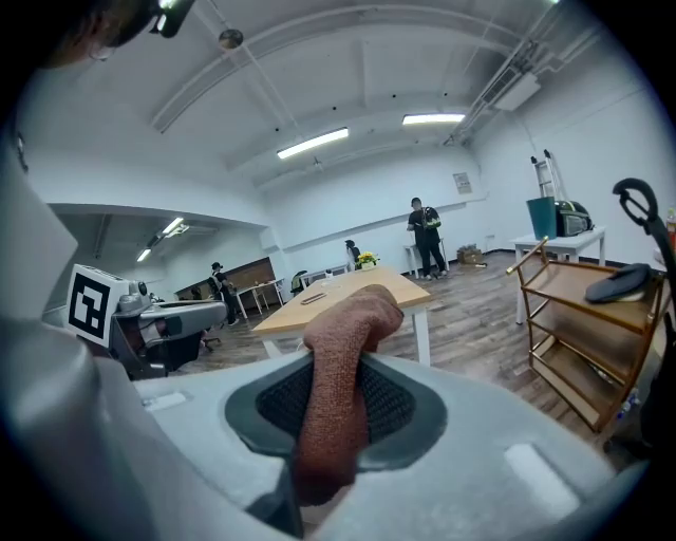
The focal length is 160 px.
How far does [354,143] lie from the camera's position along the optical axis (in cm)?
287.6

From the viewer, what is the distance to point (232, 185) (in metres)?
2.571

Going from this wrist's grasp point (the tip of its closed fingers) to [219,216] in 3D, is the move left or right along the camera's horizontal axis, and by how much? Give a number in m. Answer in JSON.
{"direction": "left", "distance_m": 2.030}

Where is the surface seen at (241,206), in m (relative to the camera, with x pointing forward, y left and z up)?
(2.777, 1.993, 1.314)

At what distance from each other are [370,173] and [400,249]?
194.1 centimetres

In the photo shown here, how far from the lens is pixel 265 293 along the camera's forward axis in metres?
4.220

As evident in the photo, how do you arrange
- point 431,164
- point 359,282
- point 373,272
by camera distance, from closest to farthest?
point 359,282 < point 373,272 < point 431,164

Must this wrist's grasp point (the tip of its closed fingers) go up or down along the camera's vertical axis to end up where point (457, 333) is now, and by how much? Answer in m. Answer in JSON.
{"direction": "down", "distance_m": 0.520}

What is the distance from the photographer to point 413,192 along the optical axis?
3311 millimetres

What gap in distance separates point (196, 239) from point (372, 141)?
5871 millimetres

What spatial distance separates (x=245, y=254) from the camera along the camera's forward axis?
4.097m

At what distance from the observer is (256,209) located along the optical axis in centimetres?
323.5

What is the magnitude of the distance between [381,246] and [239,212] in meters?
3.171

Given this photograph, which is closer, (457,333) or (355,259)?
(457,333)

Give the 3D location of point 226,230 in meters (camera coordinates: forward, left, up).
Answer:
(4.021, 3.337, 1.201)

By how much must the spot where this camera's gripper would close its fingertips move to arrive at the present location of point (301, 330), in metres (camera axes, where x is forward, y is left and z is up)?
(0.540, 0.158, -0.196)

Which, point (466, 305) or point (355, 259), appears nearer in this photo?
point (466, 305)

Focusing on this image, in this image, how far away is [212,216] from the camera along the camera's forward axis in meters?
2.093

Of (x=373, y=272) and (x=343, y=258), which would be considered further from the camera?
(x=343, y=258)

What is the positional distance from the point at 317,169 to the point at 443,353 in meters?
4.060

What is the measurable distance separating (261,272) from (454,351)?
4.456 metres

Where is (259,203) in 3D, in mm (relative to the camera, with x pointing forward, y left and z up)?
(3387, 1929, 1629)

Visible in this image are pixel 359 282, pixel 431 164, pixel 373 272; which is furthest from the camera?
pixel 431 164

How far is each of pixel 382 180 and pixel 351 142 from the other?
110.8 cm

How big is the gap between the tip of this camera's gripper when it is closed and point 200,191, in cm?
308.1

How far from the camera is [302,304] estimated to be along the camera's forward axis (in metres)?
0.924

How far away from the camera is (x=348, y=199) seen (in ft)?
11.542
